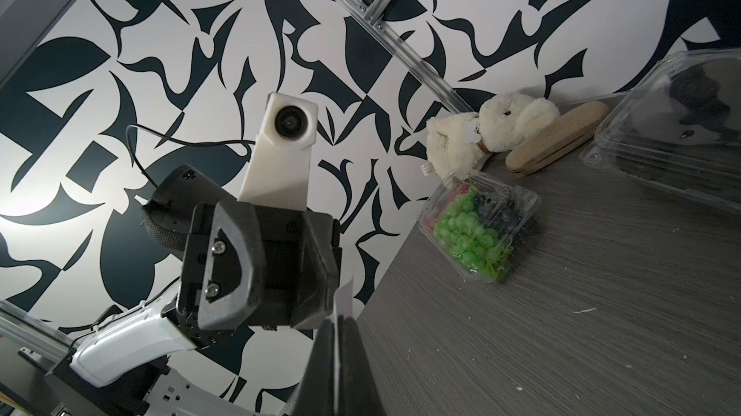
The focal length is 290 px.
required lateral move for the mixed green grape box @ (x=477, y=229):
right
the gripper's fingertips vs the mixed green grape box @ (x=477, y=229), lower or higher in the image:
lower
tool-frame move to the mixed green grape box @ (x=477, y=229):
right 20.9 cm, down 18.8 cm, forward 29.6 cm
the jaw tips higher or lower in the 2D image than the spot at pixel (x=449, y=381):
higher
